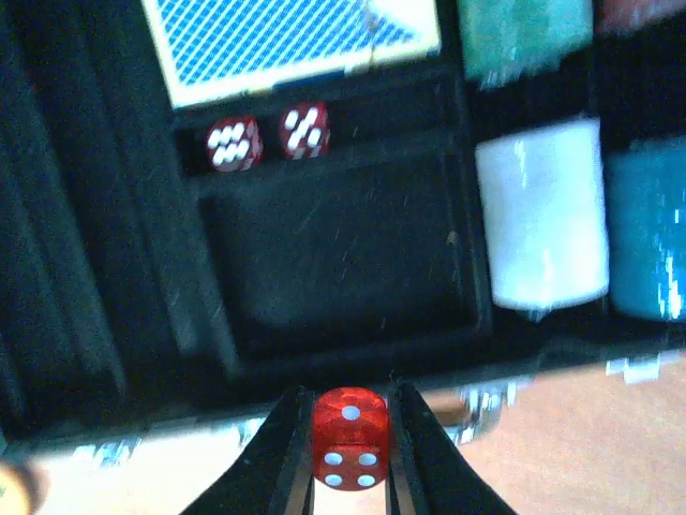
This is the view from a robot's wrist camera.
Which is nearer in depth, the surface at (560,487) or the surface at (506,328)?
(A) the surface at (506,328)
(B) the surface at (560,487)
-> A
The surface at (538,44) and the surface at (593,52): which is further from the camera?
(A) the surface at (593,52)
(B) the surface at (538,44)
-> A
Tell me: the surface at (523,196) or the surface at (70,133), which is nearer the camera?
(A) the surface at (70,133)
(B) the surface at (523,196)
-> B
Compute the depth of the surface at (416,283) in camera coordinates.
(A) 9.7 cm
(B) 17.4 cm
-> B
